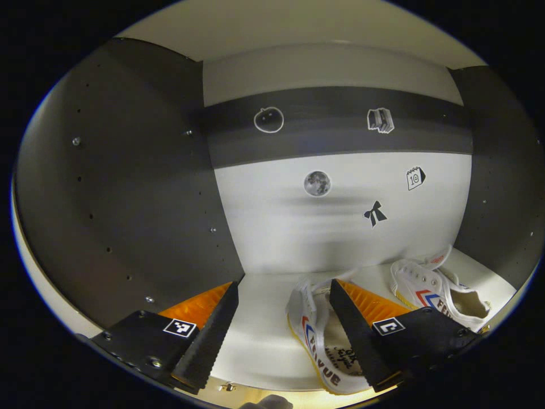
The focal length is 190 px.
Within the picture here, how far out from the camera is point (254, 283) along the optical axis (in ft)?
1.036

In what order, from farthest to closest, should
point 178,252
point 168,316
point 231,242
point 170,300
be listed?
1. point 231,242
2. point 178,252
3. point 170,300
4. point 168,316

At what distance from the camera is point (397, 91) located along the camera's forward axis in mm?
175

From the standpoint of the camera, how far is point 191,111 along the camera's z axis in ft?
0.680

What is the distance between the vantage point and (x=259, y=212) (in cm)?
29.2

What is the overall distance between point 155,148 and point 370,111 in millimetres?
279

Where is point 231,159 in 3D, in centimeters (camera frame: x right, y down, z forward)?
(-6.2, -7.7, 26.1)

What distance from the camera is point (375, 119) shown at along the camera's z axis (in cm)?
20.5

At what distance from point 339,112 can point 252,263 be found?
33.1 centimetres

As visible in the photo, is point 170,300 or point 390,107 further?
point 390,107

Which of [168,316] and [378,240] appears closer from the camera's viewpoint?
[168,316]

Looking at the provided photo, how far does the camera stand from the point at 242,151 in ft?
0.833

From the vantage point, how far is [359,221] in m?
0.271

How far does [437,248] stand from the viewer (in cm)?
26.6

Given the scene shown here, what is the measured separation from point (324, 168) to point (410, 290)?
230mm

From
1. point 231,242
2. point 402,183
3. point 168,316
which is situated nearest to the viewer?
point 168,316

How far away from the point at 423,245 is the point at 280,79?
1.413 ft

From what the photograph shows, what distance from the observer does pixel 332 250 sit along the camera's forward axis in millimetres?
298

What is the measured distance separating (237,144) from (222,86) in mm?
112

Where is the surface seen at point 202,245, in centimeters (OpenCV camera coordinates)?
(-9.7, 6.2, 23.1)

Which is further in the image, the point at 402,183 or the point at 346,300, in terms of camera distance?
the point at 402,183

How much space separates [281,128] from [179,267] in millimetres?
238

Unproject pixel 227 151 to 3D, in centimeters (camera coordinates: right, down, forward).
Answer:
(-6.9, -9.0, 25.7)
